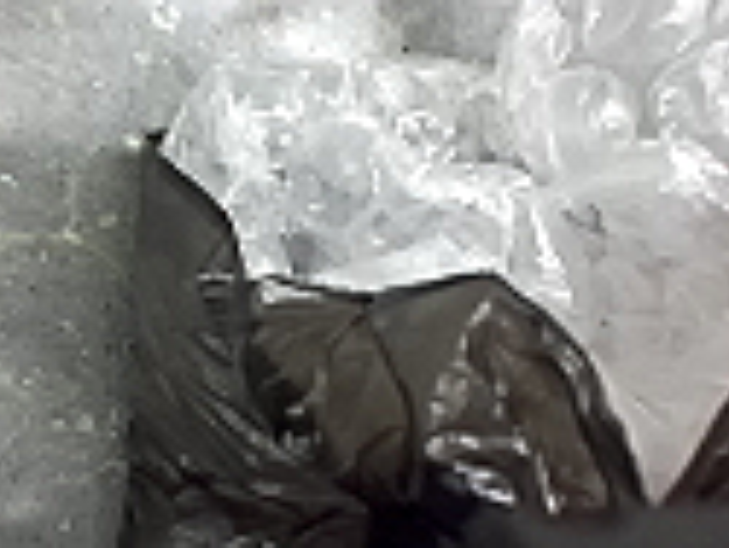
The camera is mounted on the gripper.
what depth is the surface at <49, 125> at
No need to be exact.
6 in
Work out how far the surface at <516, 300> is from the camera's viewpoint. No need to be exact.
5 in
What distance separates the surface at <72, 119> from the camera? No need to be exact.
6 in
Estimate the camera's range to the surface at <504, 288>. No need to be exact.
5 in
